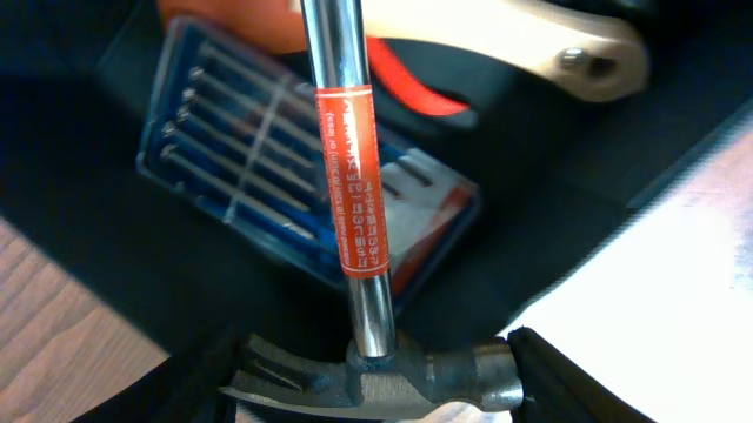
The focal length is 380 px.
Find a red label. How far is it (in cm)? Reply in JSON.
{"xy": [344, 103], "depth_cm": 6.7}
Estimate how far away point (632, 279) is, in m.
0.171
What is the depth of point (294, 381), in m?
0.088
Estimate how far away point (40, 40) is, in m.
0.137
